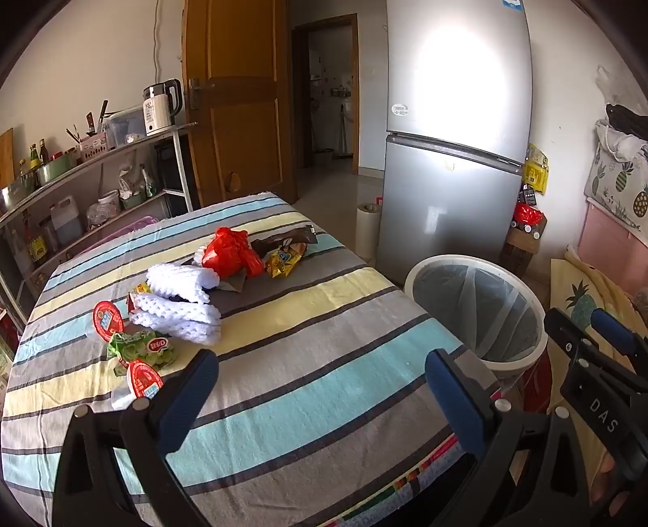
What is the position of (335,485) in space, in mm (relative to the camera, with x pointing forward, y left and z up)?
(115, -10, -128)

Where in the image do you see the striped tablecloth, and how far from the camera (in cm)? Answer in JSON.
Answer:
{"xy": [308, 389], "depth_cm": 17.5}

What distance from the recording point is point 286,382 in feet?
0.592

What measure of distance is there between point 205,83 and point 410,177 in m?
1.108

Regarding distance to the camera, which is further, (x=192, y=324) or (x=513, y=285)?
(x=513, y=285)

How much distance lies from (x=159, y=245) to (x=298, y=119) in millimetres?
2843

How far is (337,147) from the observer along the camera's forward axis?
11.154 ft

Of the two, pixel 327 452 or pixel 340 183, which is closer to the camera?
pixel 327 452

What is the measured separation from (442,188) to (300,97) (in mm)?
2607

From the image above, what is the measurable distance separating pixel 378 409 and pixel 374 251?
1.095 metres

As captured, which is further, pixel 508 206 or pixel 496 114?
pixel 508 206

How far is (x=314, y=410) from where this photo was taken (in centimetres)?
16.1

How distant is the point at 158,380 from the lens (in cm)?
15.9

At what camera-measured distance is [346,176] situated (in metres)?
2.579

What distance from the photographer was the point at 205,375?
8.9 centimetres

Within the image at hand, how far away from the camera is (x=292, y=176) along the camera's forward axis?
1.723 m

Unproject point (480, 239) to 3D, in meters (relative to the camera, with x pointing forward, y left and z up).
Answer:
(0.713, -0.545, 0.134)

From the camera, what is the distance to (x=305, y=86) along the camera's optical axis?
239.3 cm
